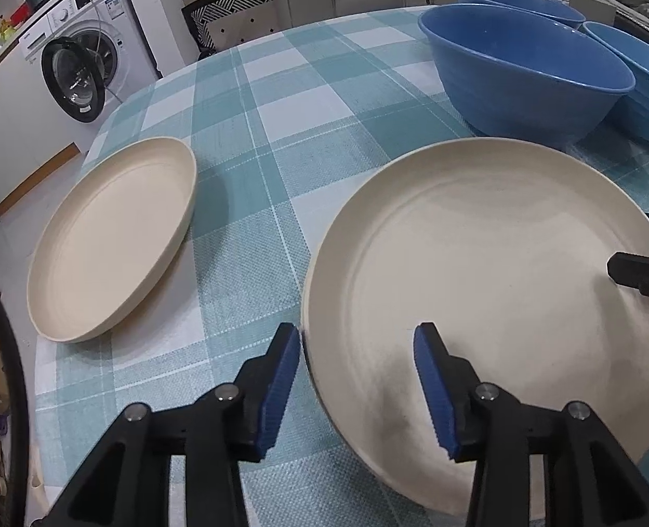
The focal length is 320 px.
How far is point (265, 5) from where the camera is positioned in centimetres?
142.6

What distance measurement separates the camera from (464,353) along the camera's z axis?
0.134 m

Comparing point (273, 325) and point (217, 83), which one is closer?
point (273, 325)

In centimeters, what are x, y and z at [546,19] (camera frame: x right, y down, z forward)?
(19.4, -22.0, 16.9)

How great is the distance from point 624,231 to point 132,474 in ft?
0.778

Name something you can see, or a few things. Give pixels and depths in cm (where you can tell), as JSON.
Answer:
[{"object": "big bowl", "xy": [520, 75], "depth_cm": 11.9}, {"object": "checked tablecloth", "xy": [307, 111], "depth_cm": 26.8}, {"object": "smaller cream plate", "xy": [115, 235], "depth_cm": 22.4}, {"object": "washing machine", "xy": [78, 59]}, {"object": "large cream plate", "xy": [489, 277], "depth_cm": 15.0}]

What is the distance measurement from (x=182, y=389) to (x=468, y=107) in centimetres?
24.7

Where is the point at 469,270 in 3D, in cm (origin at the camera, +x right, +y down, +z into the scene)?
(7.5, 0.4, 15.3)

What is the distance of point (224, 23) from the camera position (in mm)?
1456

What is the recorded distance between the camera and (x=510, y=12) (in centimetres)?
18.3

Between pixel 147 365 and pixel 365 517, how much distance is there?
0.475 ft

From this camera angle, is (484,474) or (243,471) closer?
(484,474)

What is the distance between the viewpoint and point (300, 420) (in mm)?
137

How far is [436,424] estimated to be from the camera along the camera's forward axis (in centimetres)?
8.0

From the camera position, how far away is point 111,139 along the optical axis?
34.3 cm

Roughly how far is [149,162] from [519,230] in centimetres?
30.4

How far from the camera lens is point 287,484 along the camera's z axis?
121 mm

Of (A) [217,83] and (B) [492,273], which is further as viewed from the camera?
(A) [217,83]
